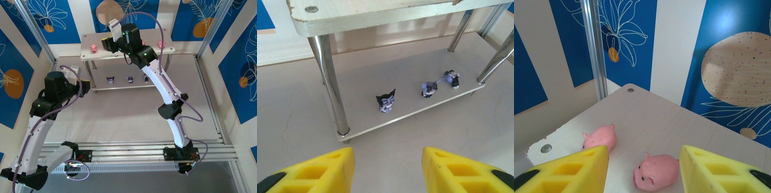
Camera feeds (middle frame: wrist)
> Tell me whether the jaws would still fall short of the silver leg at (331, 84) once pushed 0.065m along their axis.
Yes
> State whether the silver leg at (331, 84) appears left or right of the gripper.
left
